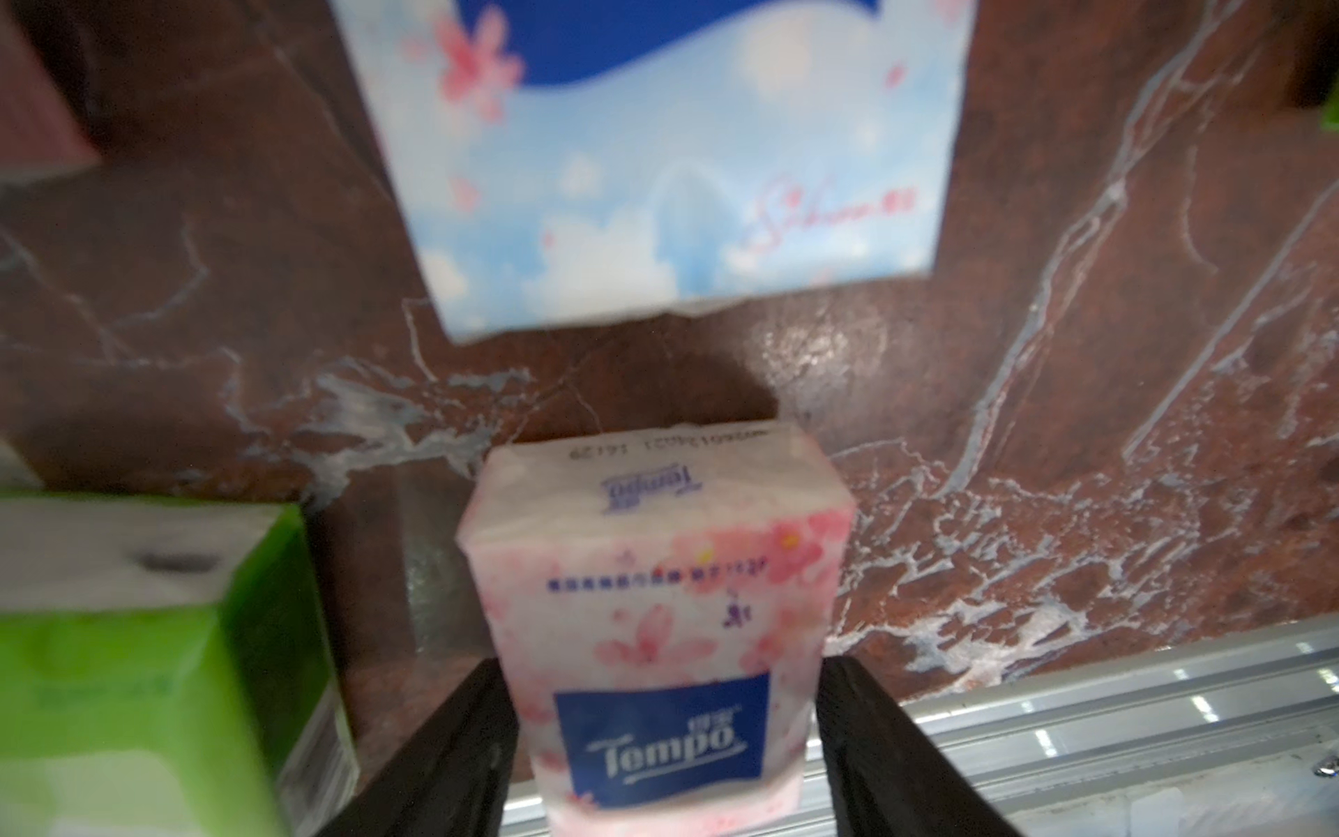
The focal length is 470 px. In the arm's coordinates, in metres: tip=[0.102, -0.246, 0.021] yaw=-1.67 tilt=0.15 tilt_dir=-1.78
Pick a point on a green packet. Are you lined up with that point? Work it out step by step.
Green packet: at (174, 725)
Where the gripper would land: (666, 682)
Gap right in the image: about -0.068 m
Gap up in the image: about 0.026 m, ignoring height (the point only appears below the landing spot because of the viewpoint)
Image right, in the arm's axes = (cos(yaw), sin(yaw)) = (cos(-1.67), sin(-1.67)) = (-0.099, -0.995)
Image up, in the arm's axes = (-sin(yaw), cos(yaw)) = (0.995, -0.099)
Move = gap right * image right + gap up * image up = -0.068 * (-0.099, -0.995) + 0.026 * (0.995, -0.099) = (0.033, 0.065) m
New position = tip + move = (0.102, -0.246) + (0.033, 0.065) = (0.135, -0.181) m
Distance to move = sqrt(0.033^2 + 0.065^2) = 0.073 m
Lined up (within 0.02 m)? 0.073 >= 0.02, so no
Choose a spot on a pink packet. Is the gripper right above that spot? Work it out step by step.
Pink packet: at (653, 547)
Where the gripper would land: (666, 682)
Gap right in the image: about -0.004 m
Gap up in the image: about 0.047 m
Image right, in the arm's axes = (cos(yaw), sin(yaw)) = (cos(-1.67), sin(-1.67)) = (-0.099, -0.995)
Image up, in the arm's axes = (-sin(yaw), cos(yaw)) = (0.995, -0.099)
Move = gap right * image right + gap up * image up = -0.004 * (-0.099, -0.995) + 0.047 * (0.995, -0.099) = (0.047, -0.001) m
New position = tip + move = (0.102, -0.246) + (0.047, -0.001) = (0.149, -0.247) m
Distance to move = sqrt(0.047^2 + (-0.001)^2) = 0.047 m
Lined up (within 0.02 m)? 0.047 >= 0.02, so no
